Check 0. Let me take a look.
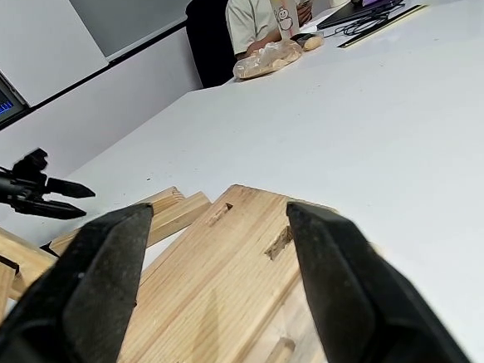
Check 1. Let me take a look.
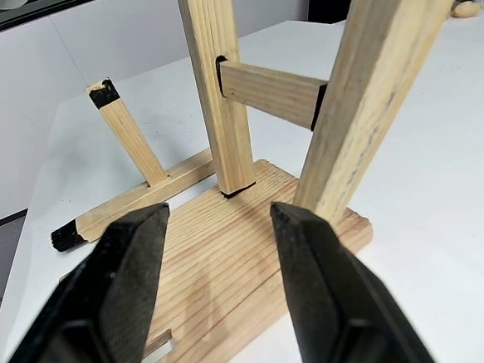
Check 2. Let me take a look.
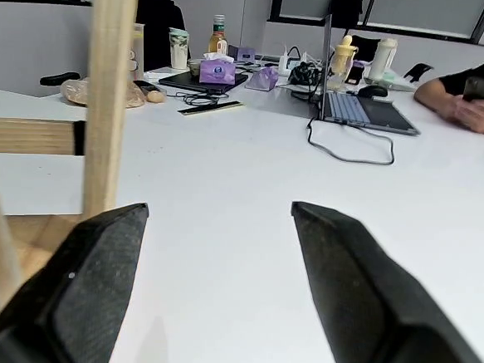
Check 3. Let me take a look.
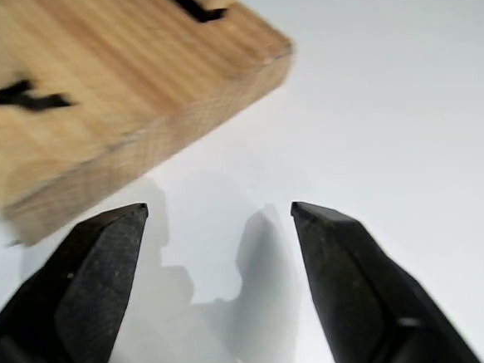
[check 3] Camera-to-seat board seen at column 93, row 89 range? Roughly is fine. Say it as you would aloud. eleven centimetres
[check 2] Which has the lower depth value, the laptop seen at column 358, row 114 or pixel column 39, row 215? pixel column 39, row 215
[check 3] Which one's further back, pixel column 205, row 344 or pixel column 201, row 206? pixel column 201, row 206
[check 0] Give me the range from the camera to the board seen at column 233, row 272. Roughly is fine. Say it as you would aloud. nineteen centimetres
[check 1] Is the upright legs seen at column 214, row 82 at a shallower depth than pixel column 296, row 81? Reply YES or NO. NO
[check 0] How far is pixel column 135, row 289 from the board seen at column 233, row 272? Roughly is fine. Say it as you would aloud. twelve centimetres
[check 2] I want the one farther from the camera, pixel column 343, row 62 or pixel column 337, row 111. pixel column 343, row 62
